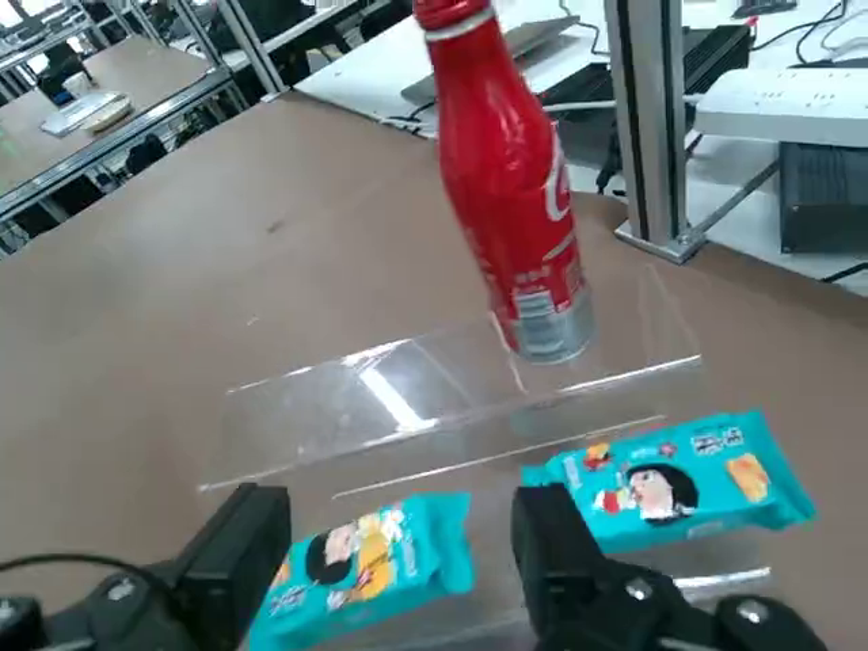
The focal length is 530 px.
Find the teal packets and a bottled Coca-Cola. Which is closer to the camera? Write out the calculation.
Teal packets: at (667, 482), depth ≈ 23.8 cm
Bottled Coca-Cola: at (510, 183), depth ≈ 20.7 cm
Compare the depths: 20.7 < 23.8
Closer to the camera: bottled Coca-Cola
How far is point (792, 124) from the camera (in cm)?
46.2
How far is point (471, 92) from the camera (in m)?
0.19
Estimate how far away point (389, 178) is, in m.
0.82
